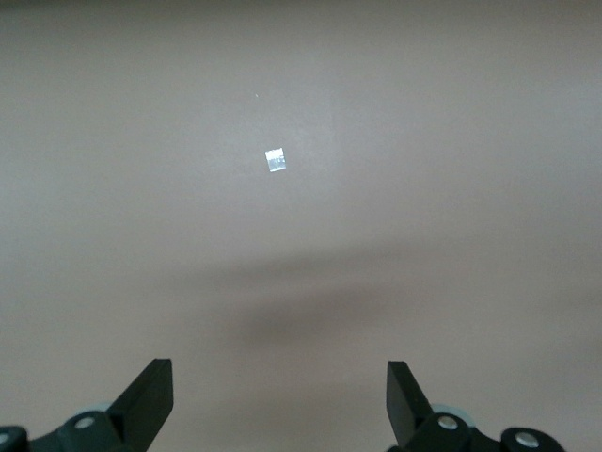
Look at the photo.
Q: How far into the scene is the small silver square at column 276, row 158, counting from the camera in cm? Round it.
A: 53
